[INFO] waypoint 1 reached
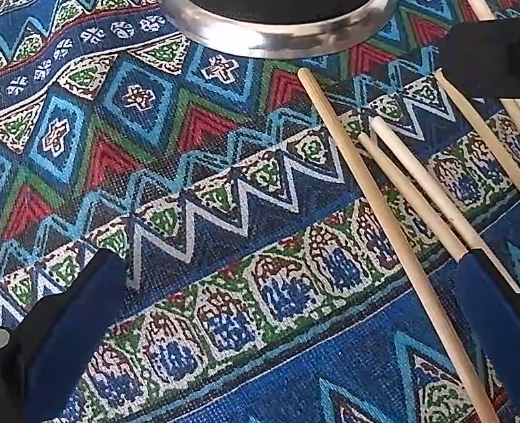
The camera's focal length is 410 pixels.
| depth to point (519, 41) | 7.2cm. |
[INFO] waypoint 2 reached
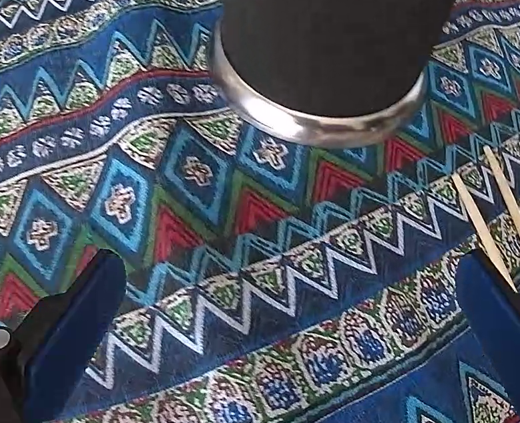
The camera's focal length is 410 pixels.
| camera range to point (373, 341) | 14.8cm. |
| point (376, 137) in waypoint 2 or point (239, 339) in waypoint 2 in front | Point (239, 339) in waypoint 2. |
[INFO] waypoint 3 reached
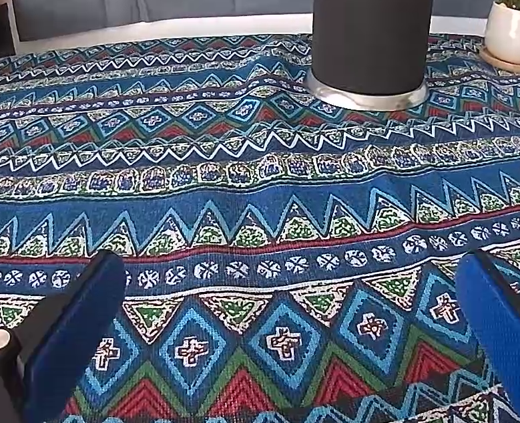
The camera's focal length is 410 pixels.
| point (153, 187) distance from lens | 25.0cm. |
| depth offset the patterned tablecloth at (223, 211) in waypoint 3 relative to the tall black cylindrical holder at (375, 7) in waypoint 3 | -5.2cm. |
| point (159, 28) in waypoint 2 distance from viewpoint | 19.8cm. |
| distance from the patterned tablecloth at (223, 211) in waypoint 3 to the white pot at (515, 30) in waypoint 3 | 41.1cm. |
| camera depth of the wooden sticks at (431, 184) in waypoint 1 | 13.0cm. |
